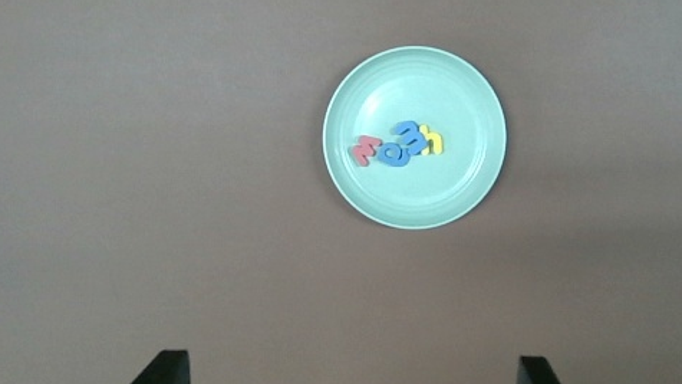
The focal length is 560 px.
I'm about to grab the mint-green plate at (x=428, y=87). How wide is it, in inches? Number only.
7.9
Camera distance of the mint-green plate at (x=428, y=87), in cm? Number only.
62.1
